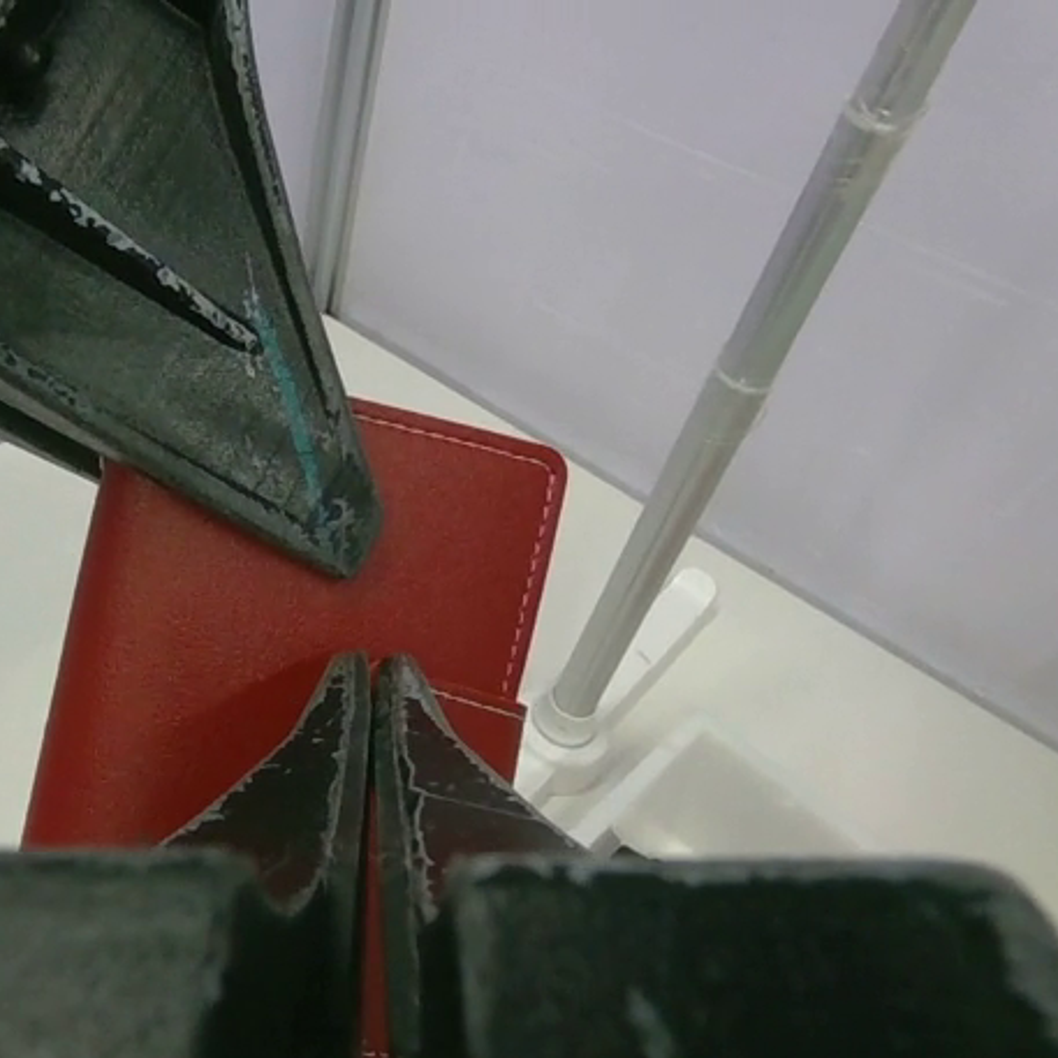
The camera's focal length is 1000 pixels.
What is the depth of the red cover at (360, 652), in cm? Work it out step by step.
True size: about 7.0 cm
Edge pixels: (76, 603), (518, 680)
Size in the image = sqrt((518 - 76)^2 + (680 - 603)^2) = 449 px
Depth = focal length * true size / size in the image = 1000 * 7.0 / 449 = 15.6 cm
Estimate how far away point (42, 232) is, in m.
0.131
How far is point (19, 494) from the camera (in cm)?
64.3
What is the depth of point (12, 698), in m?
0.525
